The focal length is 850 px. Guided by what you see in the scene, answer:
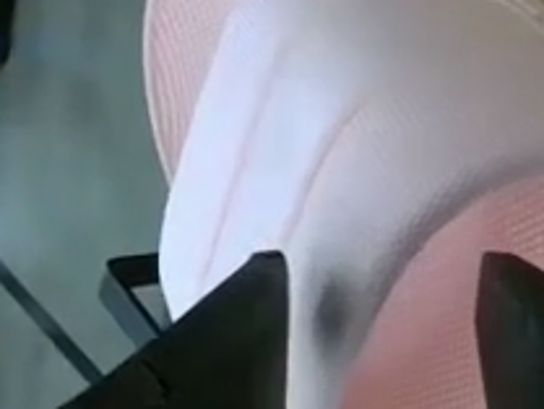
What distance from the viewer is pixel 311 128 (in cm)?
12.5

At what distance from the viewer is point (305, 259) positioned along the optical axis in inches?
4.71

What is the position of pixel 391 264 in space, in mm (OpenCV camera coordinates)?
(15, 7, 108)

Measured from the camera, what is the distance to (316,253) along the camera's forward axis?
0.386 feet

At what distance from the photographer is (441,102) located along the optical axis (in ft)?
0.375

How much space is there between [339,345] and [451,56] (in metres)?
0.045

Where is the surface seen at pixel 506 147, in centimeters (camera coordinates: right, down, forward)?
(3.0, -0.7, 10.8)

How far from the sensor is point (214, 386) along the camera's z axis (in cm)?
7.1

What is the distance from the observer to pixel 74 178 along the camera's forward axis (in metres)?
2.458

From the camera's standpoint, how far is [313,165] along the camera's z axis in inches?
4.81

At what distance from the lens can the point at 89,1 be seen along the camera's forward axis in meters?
2.331

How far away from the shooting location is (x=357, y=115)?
0.119 meters

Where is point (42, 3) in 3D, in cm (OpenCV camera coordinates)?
(-68.8, -60.7, 254.2)

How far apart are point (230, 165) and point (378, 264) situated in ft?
0.139
